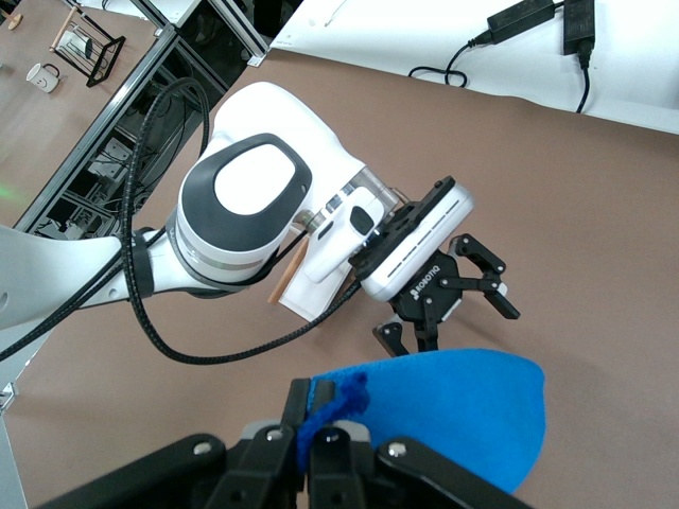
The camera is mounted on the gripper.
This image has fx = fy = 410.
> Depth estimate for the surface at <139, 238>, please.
Somewhere near 0.353 metres.
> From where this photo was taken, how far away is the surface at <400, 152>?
Somewhere near 0.784 metres.
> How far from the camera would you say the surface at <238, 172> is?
Approximately 0.301 metres.
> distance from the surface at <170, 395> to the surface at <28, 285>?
Approximately 0.587 metres.
